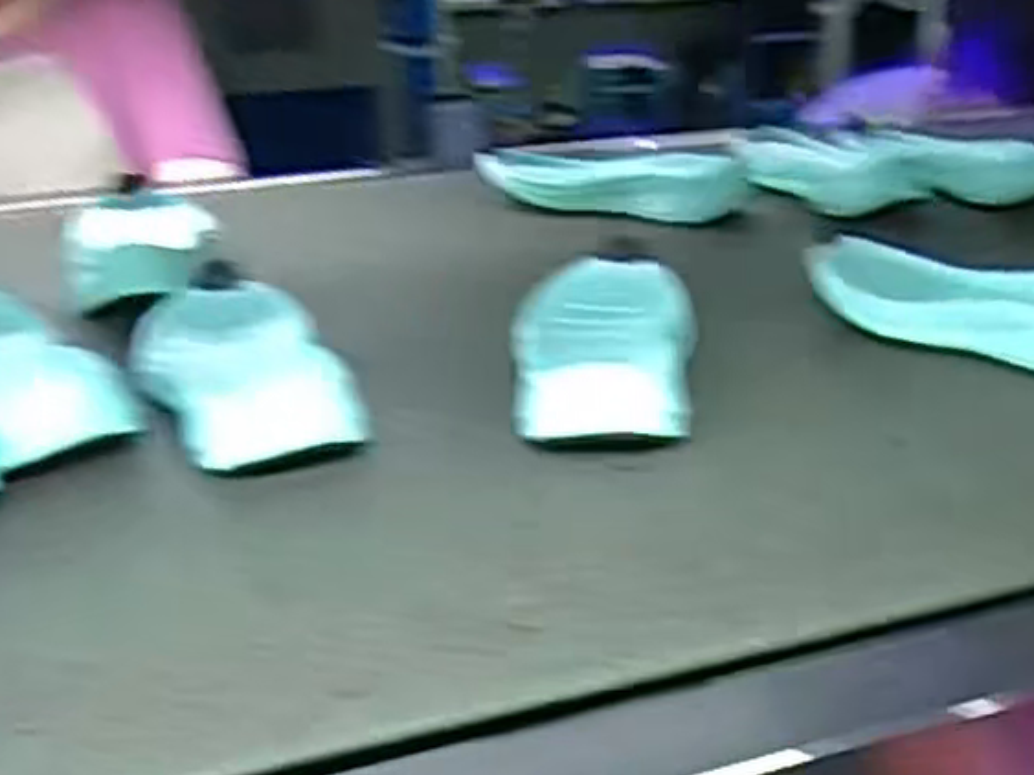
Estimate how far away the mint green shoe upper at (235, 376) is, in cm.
58.5
